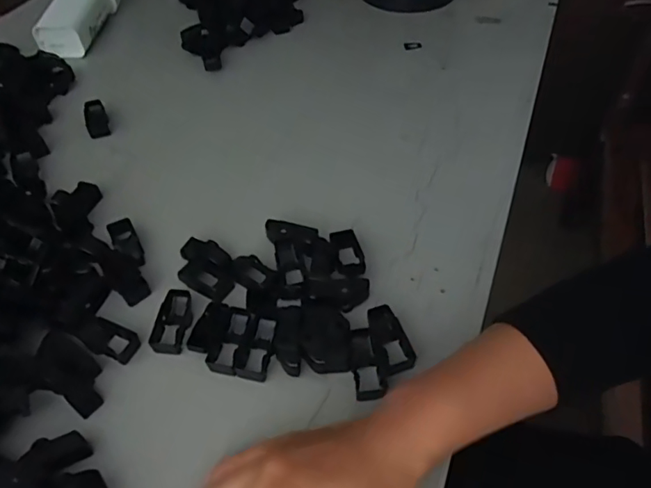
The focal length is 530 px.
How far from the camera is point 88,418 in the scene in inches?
14.75

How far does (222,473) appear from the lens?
12.55 inches

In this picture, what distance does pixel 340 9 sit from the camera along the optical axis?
79.7cm

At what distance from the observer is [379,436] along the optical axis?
29.1 centimetres

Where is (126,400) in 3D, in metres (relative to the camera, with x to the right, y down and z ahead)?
(-0.145, 0.115, 0.385)

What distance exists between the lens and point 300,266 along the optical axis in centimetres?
45.9

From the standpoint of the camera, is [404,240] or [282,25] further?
[282,25]

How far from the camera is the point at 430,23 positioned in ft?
2.453

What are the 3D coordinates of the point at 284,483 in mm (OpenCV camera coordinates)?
(-21, 123, 271)

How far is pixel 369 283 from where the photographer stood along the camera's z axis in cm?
43.2

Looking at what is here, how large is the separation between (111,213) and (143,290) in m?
0.116

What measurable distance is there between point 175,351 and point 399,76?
0.443 metres

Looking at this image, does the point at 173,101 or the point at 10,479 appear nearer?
the point at 10,479

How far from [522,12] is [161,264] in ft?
2.118

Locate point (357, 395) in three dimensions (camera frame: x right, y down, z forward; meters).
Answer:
(0.023, 0.108, 0.376)

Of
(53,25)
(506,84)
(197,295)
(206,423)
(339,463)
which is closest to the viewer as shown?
(339,463)

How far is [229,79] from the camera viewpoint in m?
0.678

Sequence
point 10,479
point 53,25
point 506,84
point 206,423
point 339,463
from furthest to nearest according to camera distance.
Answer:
1. point 53,25
2. point 506,84
3. point 206,423
4. point 10,479
5. point 339,463

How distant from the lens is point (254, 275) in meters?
0.461

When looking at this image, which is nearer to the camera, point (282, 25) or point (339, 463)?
point (339, 463)

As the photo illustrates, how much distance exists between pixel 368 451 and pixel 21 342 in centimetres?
27.8

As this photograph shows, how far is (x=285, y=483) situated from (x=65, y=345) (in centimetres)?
23.1

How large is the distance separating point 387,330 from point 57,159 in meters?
0.412
